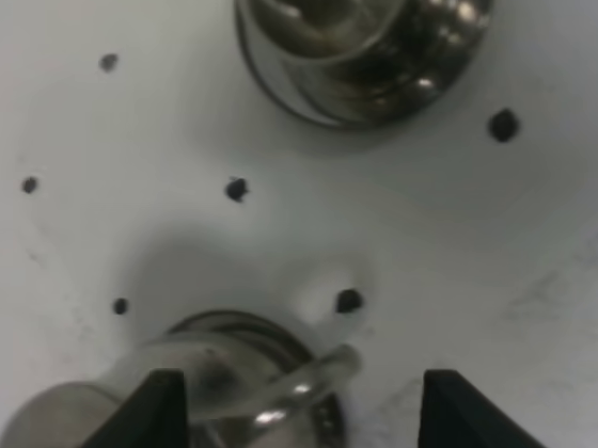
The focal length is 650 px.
what is distance of pixel (95,440) to the camera
Measure in cm.
Answer: 9.2 cm
camera-to-pixel (181,227) minus camera-to-pixel (589,190)? Measure in cm.
Answer: 5.9 cm
Depth of pixel (393,284) from the viewer? Measure in cm.
Answer: 24.9 cm
Could you tell me how far apart pixel (181,227) and pixel (589,190) really are? Measure in cm.
Answer: 16.3 cm
How far are pixel (95,440) and pixel (250,246) from each other? Measure in cm.
Answer: 18.1 cm
Pixel (521,361) closer than pixel (250,246)? Return a boolean.
Answer: true
